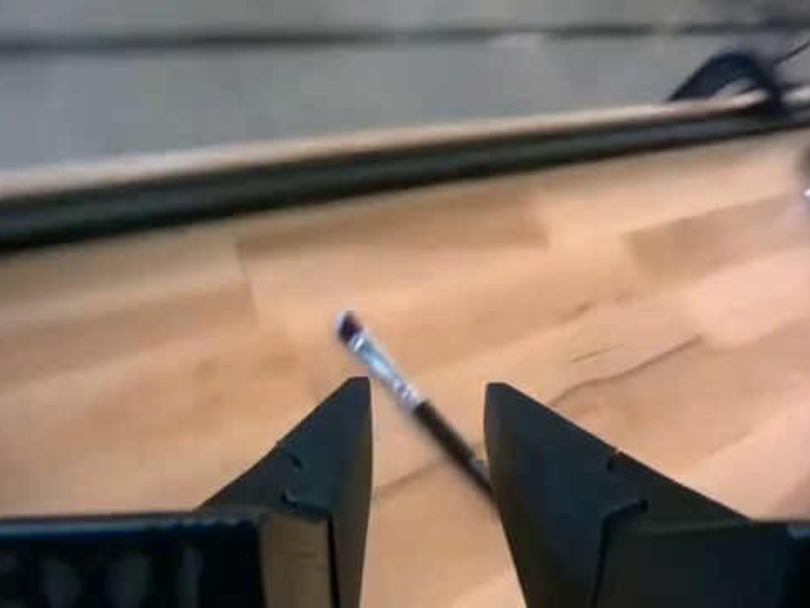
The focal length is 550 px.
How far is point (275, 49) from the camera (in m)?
1.495
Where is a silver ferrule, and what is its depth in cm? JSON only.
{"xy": [365, 347], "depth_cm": 24.2}
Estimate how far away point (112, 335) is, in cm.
21.2
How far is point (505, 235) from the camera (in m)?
0.301
